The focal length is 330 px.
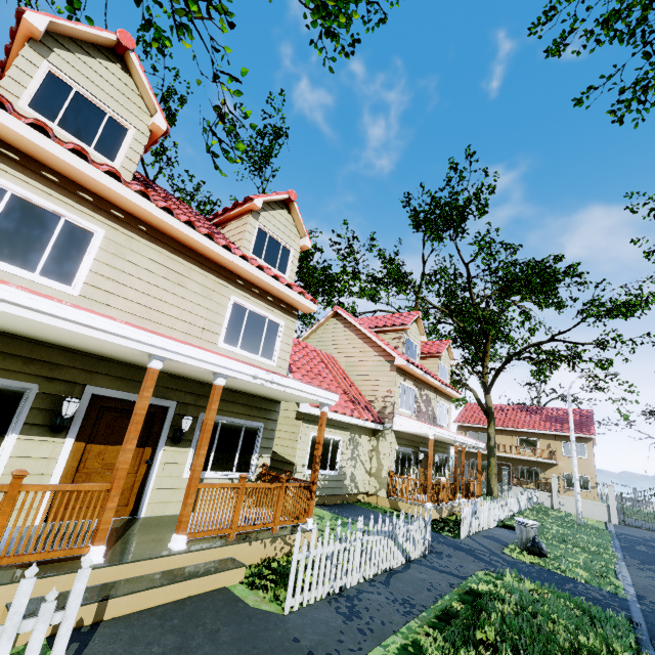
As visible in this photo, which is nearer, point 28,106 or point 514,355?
point 28,106

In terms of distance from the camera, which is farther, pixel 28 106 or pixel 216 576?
pixel 28 106

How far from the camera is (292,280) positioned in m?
10.4

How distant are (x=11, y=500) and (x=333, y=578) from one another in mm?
4724

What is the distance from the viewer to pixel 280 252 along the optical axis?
10.1 meters

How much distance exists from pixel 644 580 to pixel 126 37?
19350 millimetres

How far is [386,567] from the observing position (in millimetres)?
6973

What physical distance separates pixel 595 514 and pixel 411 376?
759 inches

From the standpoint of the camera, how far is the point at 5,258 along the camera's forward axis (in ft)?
17.2

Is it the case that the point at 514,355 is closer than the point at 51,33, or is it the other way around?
the point at 51,33

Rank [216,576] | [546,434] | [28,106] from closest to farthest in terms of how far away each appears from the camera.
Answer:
1. [216,576]
2. [28,106]
3. [546,434]

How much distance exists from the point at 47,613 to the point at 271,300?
300 inches

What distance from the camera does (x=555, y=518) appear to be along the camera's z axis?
1858 cm

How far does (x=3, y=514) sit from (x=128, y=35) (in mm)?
8596

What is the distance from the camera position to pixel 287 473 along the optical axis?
8320mm

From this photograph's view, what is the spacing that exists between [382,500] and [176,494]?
9.66 m

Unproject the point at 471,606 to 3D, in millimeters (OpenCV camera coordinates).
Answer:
(2622, 5086, 5973)

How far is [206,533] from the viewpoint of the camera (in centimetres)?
556

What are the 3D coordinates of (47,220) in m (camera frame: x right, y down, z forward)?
(-4.87, -1.86, 5.70)

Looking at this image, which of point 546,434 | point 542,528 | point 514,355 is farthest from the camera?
point 546,434

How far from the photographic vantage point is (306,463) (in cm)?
1150

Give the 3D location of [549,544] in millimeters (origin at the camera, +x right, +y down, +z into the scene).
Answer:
(7992, 7844, 11812)

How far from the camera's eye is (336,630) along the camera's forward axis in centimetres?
450
